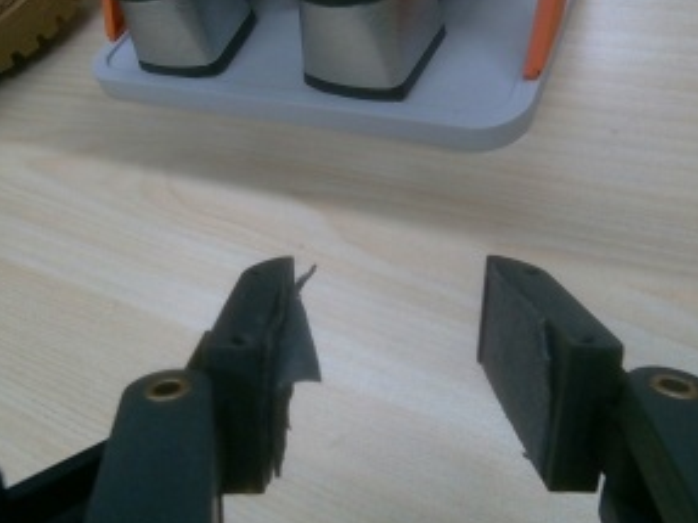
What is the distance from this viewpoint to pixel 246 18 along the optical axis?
0.894 ft

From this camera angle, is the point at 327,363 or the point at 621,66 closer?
the point at 327,363

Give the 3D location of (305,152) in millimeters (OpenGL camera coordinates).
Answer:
(-19, 48, -233)

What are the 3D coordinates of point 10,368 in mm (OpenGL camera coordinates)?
(-133, -42, -205)

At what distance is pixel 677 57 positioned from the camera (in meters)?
0.22

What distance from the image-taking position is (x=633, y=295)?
6.60 inches

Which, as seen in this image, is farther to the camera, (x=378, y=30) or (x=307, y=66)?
(x=307, y=66)

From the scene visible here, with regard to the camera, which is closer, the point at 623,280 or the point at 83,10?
the point at 623,280

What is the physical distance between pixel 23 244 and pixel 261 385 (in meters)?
0.22

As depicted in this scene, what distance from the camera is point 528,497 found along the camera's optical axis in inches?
5.68

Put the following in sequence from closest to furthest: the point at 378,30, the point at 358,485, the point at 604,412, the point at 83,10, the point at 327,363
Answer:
1. the point at 604,412
2. the point at 358,485
3. the point at 327,363
4. the point at 378,30
5. the point at 83,10

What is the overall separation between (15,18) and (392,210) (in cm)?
27.1

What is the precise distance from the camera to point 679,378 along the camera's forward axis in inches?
2.71

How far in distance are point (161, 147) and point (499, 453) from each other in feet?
0.67

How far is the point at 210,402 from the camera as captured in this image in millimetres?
66

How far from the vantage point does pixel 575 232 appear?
18.4 centimetres

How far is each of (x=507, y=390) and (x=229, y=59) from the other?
23.2 cm

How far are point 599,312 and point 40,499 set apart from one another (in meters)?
0.16

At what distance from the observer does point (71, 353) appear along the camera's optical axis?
203mm

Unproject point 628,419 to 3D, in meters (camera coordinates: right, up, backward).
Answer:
(0.035, -0.020, -0.067)

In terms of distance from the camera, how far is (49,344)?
8.17 inches

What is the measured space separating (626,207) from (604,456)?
0.14 m

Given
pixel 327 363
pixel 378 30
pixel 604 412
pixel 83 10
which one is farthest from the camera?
pixel 83 10
